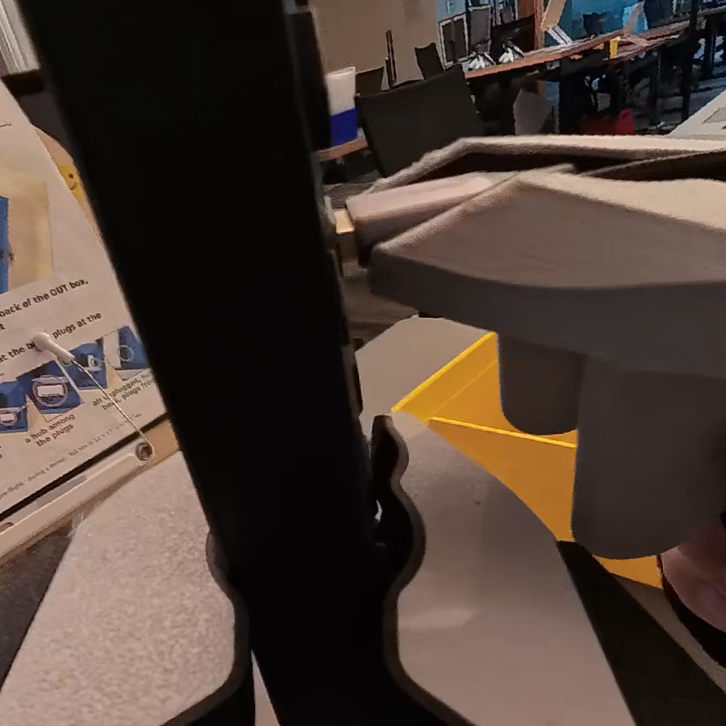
The scene depth at the yellow bin at (487, 433) is 415mm.
The black USB hub at (187, 126) lies at roughly 57mm from the camera.
The camera's distance to the surface at (186, 357) comes out to 66mm.
The range from the camera to the surface at (314, 432) is 72mm.
Between the surface at (646, 522) and the surface at (10, 395), the nearer to the camera turns out to be the surface at (646, 522).
The surface at (295, 703) is at a depth of 88mm.
Going straight from the black USB hub at (187, 126) to the yellow bin at (487, 433) covers 376mm.
